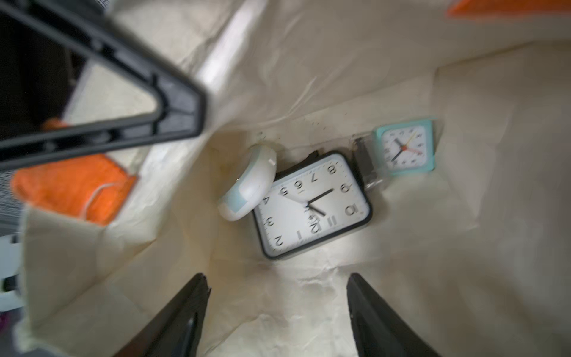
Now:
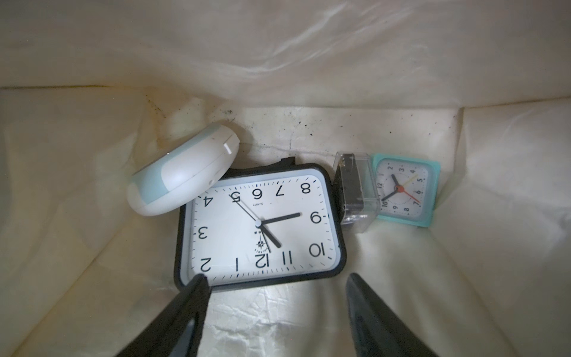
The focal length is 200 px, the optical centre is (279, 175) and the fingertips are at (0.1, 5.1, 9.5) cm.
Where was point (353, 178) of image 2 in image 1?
[365, 157]
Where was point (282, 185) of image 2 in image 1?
[314, 173]
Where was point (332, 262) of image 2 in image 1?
[364, 214]
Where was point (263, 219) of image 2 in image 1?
[307, 200]
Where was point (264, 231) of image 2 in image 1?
[311, 208]
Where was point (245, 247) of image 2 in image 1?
[301, 222]
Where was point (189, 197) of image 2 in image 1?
[258, 201]
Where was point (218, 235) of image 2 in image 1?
[280, 220]
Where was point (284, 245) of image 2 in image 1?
[327, 213]
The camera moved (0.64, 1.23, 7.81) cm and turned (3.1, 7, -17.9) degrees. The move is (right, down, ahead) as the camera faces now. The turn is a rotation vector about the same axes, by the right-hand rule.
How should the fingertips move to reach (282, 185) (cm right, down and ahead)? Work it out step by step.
Match in image 1: (314, 173)
Lens distortion: small
Without the rotation = (314, 173) rotated by (-3.1, -7, 17.9) degrees = (287, 191)
Shift in y = 191 - 185 = 6 px, too small to triangulate
Depth ≈ 20.0 cm
Right of the camera = (x - centre x) × depth / focal length = (282 - 279) × 20.0 / 200 = 0.3 cm
Down from the camera = (y - centre y) × depth / focal length = (185 - 175) × 20.0 / 200 = 1.0 cm
Offset = (right, down, depth) - fingertips = (0.3, 1.0, 20.0) - (0.1, 5.1, 9.5) = (0.2, -4.1, 10.5) cm
If I closed now, would that point be between the fingertips? no
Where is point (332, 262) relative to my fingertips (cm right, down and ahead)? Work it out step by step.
Match in image 1: (364, 214)
Lens distortion: small, but non-square pixels can throw off triangulation
Depth ≈ 17.2 cm
Right of the camera ≈ 4.6 cm
Down from the camera ≈ 7.0 cm
Offset = (right, down, depth) - fingertips = (4.6, 7.0, 17.2) - (0.1, 5.1, 9.5) = (4.5, 1.9, 7.7) cm
If I closed now, would that point be between the fingertips? no
